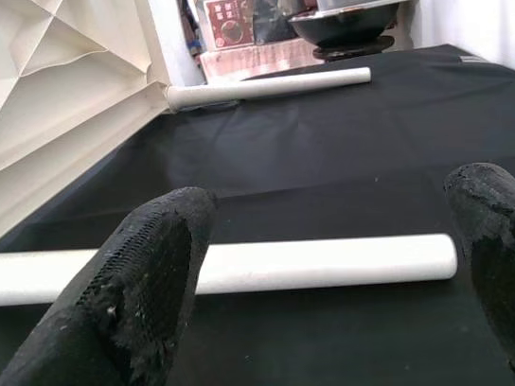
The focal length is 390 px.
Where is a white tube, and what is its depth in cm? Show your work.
Position in the image: (181, 96)
Edges: (168, 99), (370, 79)
Apparent size = √((370 − 168)² + (99 − 79)²) = 203 px
Real size ≈ 36.8 cm
Depth = focal length × real size ÷ apparent size = 390 × 36.8 ÷ 203 = 70.7 cm
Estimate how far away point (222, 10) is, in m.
1.537
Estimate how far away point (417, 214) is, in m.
0.305
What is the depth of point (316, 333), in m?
0.222
